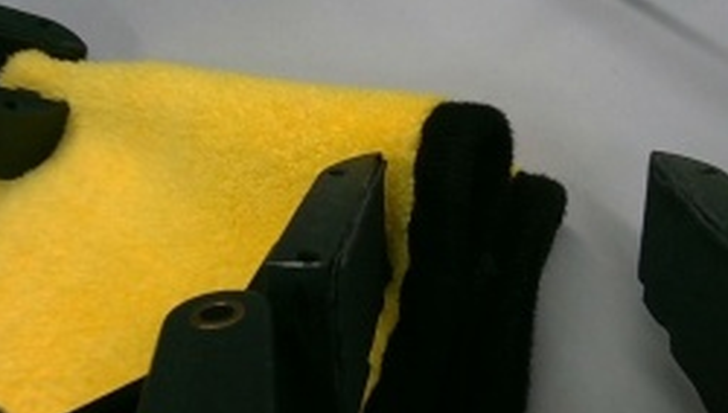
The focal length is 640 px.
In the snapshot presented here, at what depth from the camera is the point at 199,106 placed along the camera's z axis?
144 mm

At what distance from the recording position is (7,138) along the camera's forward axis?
0.156 metres

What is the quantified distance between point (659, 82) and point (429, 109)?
5.7cm

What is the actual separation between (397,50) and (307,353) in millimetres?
104

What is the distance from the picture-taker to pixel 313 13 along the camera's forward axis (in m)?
0.177

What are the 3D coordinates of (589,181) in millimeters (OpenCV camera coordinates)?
(48, -5, 129)

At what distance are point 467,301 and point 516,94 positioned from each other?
6.3 cm

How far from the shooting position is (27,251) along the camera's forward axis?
0.486ft

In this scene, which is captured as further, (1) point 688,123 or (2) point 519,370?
(1) point 688,123

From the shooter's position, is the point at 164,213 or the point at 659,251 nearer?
the point at 659,251

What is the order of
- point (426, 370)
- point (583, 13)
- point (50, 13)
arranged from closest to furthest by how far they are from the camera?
1. point (426, 370)
2. point (583, 13)
3. point (50, 13)

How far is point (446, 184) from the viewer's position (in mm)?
102

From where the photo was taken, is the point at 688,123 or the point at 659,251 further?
the point at 688,123

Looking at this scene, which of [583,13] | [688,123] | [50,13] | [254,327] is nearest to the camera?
[254,327]

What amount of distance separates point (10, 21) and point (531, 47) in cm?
13.3

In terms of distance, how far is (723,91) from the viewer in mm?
126

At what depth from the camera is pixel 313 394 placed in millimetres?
76

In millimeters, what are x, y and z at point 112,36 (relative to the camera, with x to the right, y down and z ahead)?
(-74, -51, 199)

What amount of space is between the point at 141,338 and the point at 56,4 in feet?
0.453

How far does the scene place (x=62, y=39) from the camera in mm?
177

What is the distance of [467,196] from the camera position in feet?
0.337

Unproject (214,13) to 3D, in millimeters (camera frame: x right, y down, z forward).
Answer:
(-43, -57, 190)
